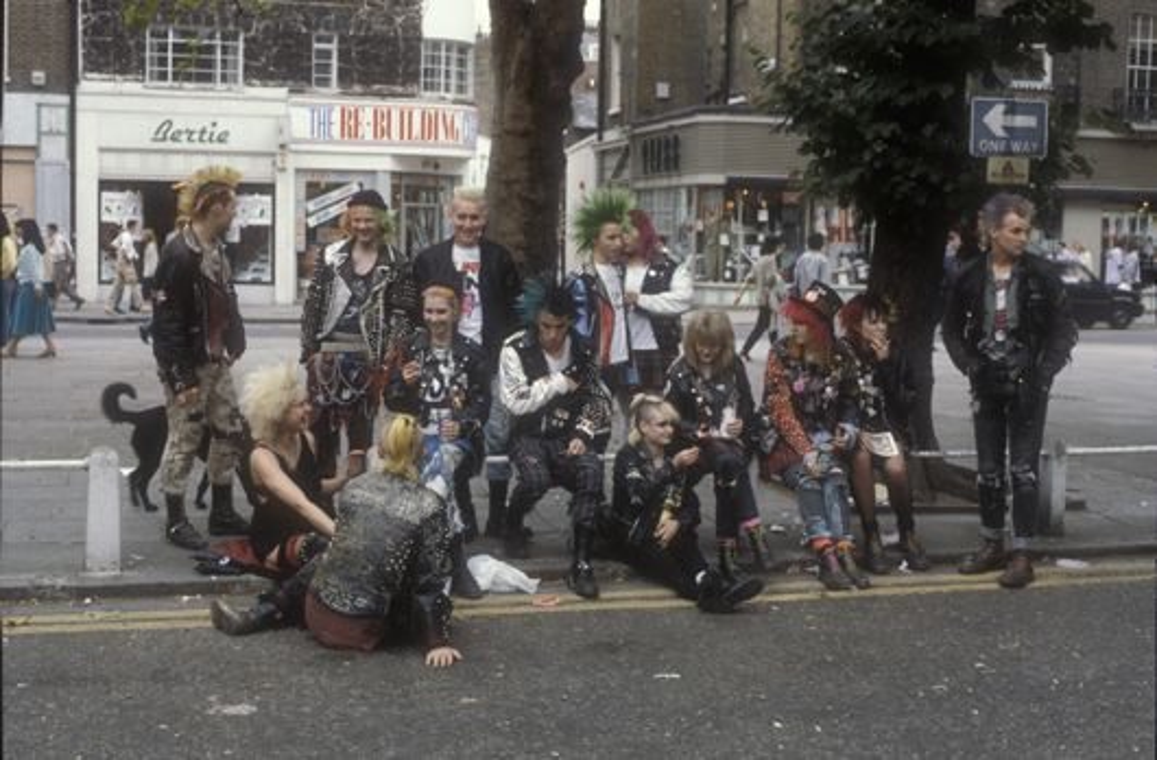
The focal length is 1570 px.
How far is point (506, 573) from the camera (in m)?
7.305
